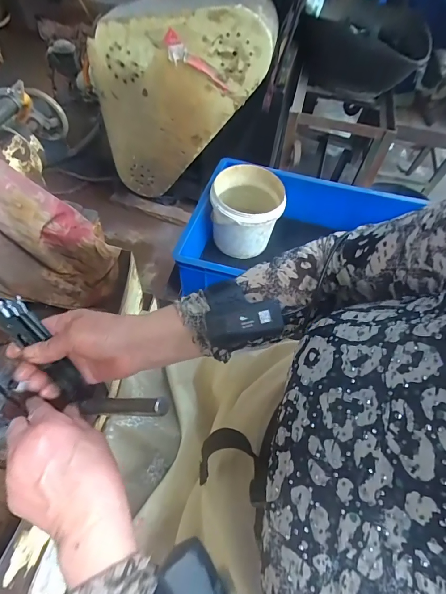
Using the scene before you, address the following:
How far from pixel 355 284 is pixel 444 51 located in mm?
1818

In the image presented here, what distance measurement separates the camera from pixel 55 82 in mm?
1818

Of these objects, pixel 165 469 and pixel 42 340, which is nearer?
pixel 42 340

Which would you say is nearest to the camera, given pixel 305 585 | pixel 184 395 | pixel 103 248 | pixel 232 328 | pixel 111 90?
pixel 305 585

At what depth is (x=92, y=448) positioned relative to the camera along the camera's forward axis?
0.911 ft

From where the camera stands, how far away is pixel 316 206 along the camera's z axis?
854 mm

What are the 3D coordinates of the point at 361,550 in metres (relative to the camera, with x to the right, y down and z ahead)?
(0.068, 0.124, 0.168)

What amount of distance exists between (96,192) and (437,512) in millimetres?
1967

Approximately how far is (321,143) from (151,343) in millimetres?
2018

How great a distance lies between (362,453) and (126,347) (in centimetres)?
22.3

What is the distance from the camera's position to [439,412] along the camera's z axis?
173mm

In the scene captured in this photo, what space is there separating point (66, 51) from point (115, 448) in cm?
192.6

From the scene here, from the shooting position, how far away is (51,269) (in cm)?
59.3

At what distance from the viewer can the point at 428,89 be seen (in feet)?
5.795

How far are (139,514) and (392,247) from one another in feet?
1.719

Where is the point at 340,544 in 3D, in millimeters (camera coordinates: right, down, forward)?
(59, 125, 173)

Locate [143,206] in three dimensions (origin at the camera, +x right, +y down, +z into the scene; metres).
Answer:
(-0.423, -0.483, 1.832)

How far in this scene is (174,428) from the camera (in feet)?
1.839

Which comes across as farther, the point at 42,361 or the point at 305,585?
the point at 42,361

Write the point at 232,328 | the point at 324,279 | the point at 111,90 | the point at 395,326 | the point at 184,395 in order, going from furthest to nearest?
the point at 111,90, the point at 184,395, the point at 324,279, the point at 232,328, the point at 395,326

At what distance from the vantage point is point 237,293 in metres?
0.345

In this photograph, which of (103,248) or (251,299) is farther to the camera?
(103,248)

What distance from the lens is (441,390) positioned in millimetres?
177
